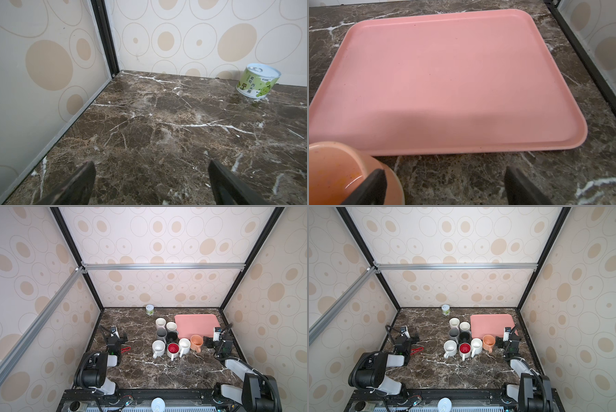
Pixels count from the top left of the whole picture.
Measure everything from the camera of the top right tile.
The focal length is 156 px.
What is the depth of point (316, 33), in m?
0.35
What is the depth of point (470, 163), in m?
0.19
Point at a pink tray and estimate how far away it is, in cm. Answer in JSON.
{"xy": [440, 74], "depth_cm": 26.3}
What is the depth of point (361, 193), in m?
0.07
